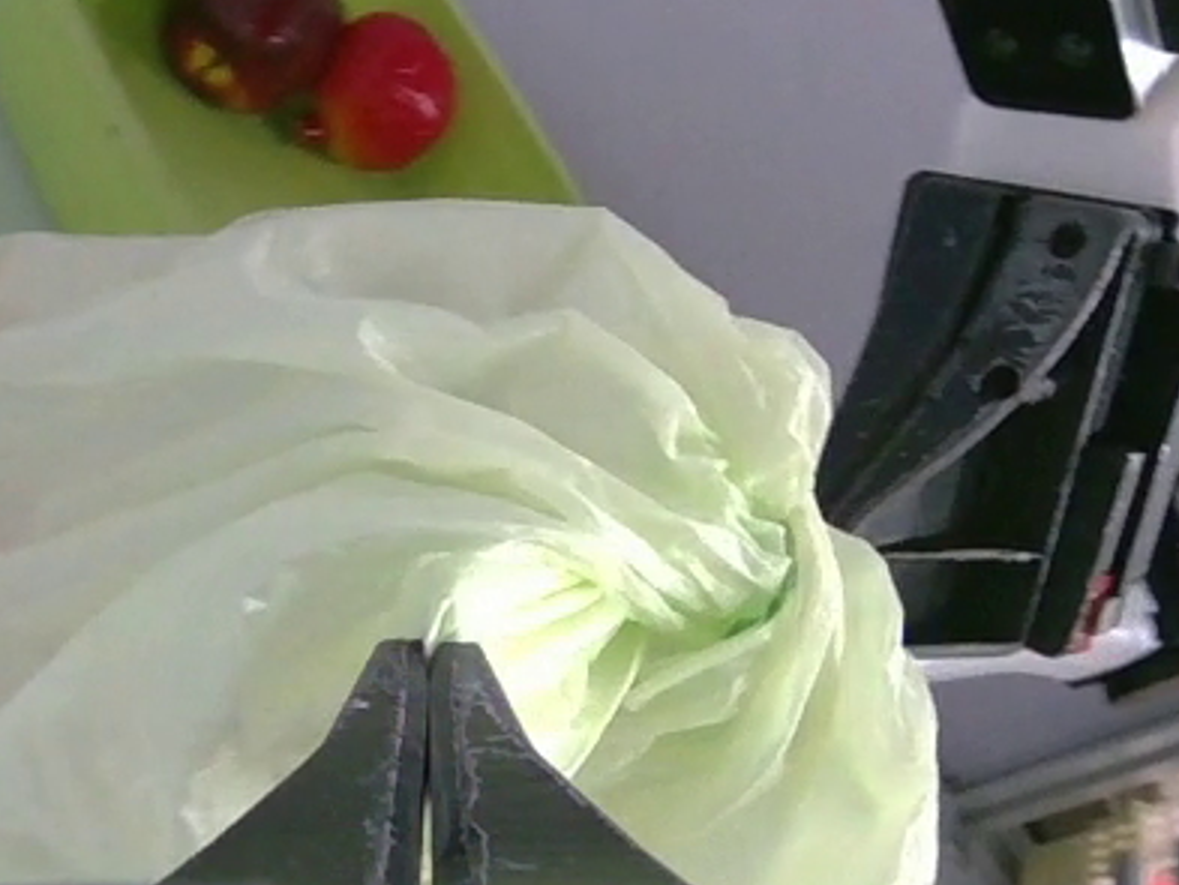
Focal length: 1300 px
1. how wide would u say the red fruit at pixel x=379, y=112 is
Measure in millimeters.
63 millimetres or so.
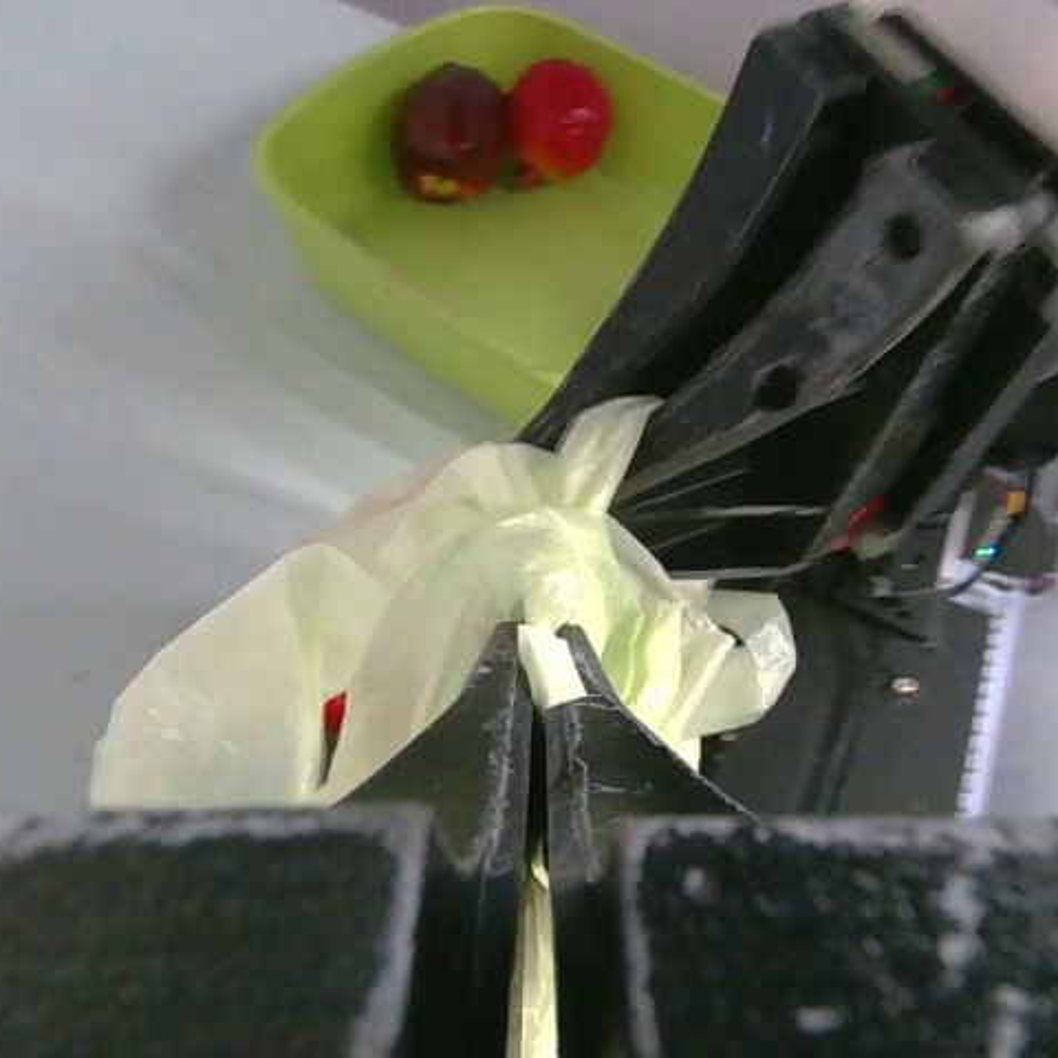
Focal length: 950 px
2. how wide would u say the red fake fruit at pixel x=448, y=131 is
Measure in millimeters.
67 millimetres or so.
